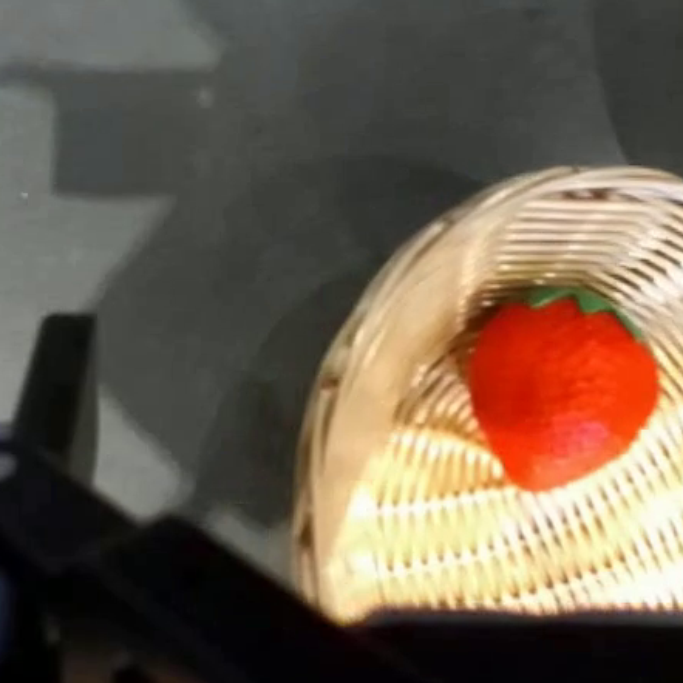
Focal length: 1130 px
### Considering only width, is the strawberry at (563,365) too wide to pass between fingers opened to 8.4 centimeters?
No

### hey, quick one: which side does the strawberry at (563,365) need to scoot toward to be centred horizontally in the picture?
Left

